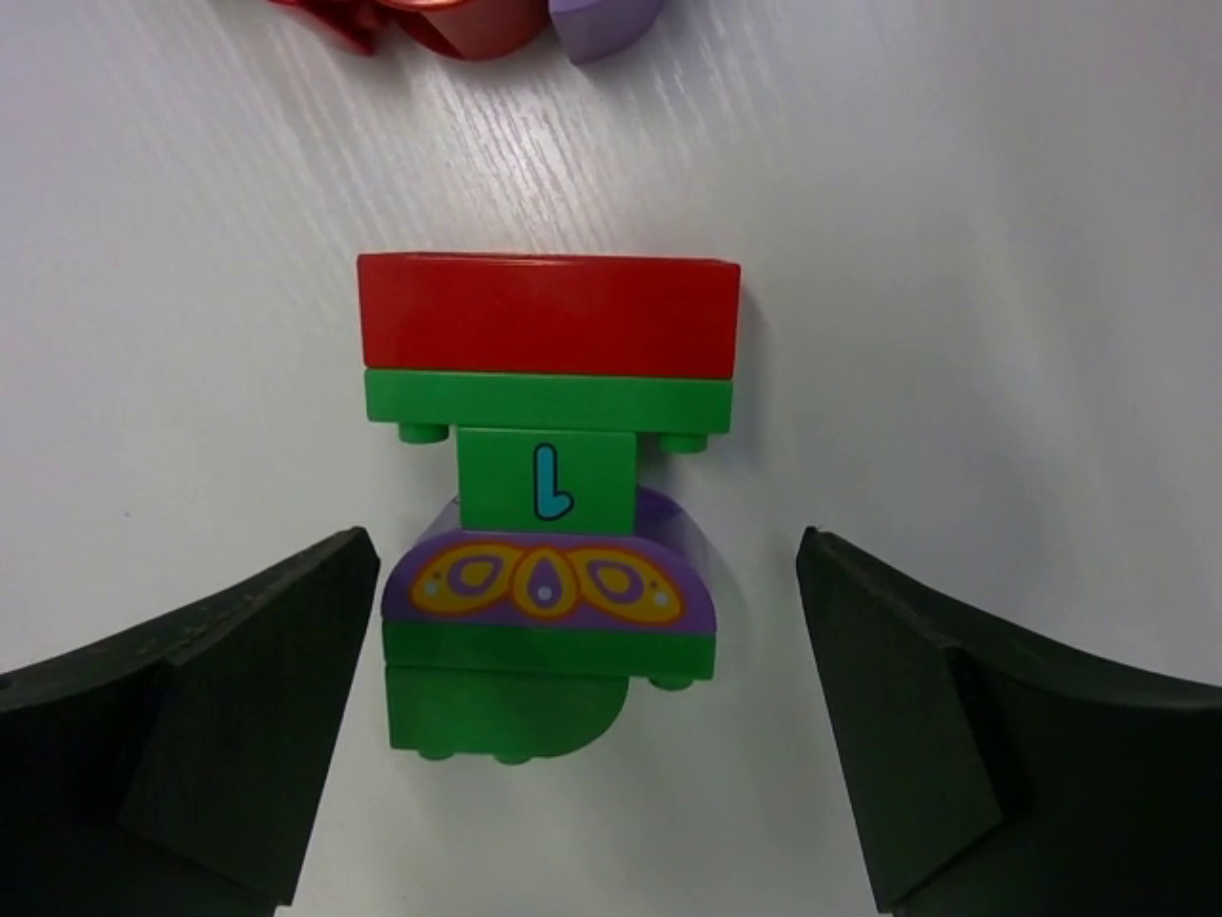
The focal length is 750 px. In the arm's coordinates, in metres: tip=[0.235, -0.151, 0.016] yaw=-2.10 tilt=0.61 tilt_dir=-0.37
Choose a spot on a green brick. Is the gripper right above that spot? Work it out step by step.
Green brick: at (516, 488)
Where the gripper would land: (584, 552)
Offset right in the picture ~ -0.010 m
Offset up in the picture ~ 0.017 m
Picture right, in the arm's axes = (cos(yaw), sin(yaw)) = (cos(-2.10), sin(-2.10)) = (-0.505, -0.863)
Picture up, in the arm's axes = (-sin(yaw), cos(yaw)) = (0.863, -0.505)
Move = offset right * picture right + offset up * picture up = -0.010 * (-0.505, -0.863) + 0.017 * (0.863, -0.505) = (0.020, 0.000) m
Goal = tip + move = (0.235, -0.151) + (0.020, 0.000) = (0.255, -0.151) m
Length of the move = sqrt(0.020**2 + 0.000**2) = 0.02000 m
Lined up (within 0.02 m)? 0.02000 >= 0.02, so no
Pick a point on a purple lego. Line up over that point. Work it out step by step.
Purple lego: at (596, 29)
Where the gripper would land: (584, 552)
Offset right in the picture ~ 0.004 m
Offset up in the picture ~ 0.094 m
Picture right, in the arm's axes = (cos(yaw), sin(yaw)) = (cos(-2.10), sin(-2.10)) = (-0.505, -0.863)
Picture up, in the arm's axes = (-sin(yaw), cos(yaw)) = (0.863, -0.505)
Move = offset right * picture right + offset up * picture up = 0.004 * (-0.505, -0.863) + 0.094 * (0.863, -0.505) = (0.079, -0.051) m
Goal = tip + move = (0.235, -0.151) + (0.079, -0.051) = (0.314, -0.202) m
Length of the move = sqrt(0.079**2 + (-0.051)**2) = 0.094 m
Already lined up (within 0.02 m)? 0.094 >= 0.02, so no
